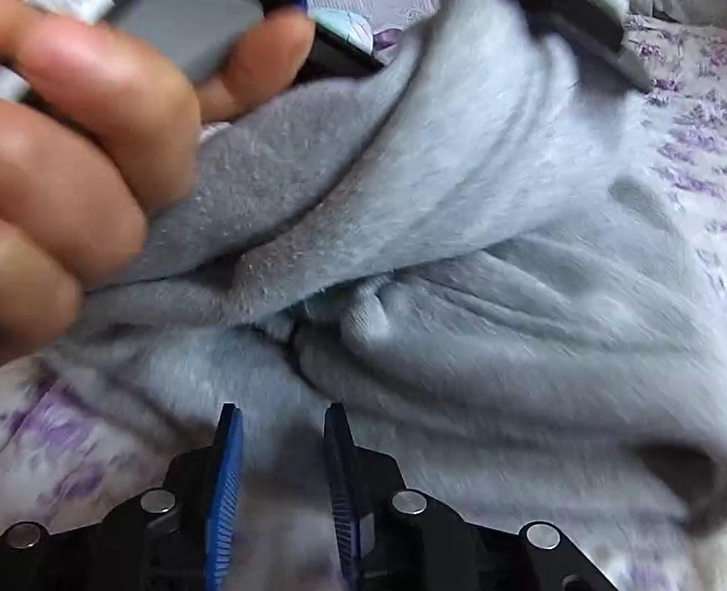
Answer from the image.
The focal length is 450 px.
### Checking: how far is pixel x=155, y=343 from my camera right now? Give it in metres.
0.144 m

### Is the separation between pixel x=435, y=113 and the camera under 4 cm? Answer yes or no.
no

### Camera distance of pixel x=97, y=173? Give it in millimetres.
61 mm

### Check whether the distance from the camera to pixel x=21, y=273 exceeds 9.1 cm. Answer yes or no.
no

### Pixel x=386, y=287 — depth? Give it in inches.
5.4 in

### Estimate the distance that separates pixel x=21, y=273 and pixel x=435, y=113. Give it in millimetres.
85 mm

